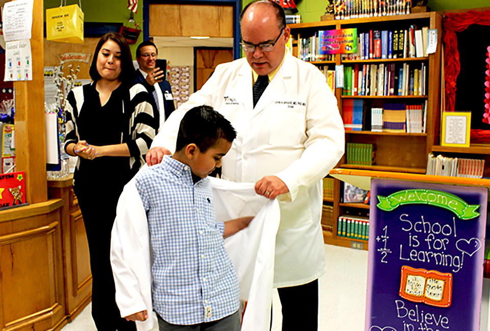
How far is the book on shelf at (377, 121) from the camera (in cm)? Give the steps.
Edges: (377, 107), (377, 131)
Real size ≈ 23.2 cm
Apparent size = 131 - 107 = 24 px
Focal length ≈ 420 px
Depth = focal length × real size / apparent size = 420 × 23.2 / 24 = 406.0 cm
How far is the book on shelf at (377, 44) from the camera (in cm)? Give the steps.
Edges: (377, 30), (377, 58)
Real size ≈ 26.4 cm
Apparent size = 58 - 30 = 28 px
Depth = focal length × real size / apparent size = 420 × 26.4 / 28 = 396.0 cm
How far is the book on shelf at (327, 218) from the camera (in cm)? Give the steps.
Edges: (328, 205), (326, 231)
Real size ≈ 26.9 cm
Apparent size = √((328 - 326)² + (231 - 205)²) = 26 px
Depth = focal length × real size / apparent size = 420 × 26.9 / 26 = 434.5 cm
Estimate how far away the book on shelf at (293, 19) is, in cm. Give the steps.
Edges: (285, 19), (301, 18)
Real size ≈ 15.7 cm
Apparent size = √((301 - 285)² + (19 - 18)²) = 16 px
Depth = focal length × real size / apparent size = 420 × 15.7 / 16 = 412.1 cm
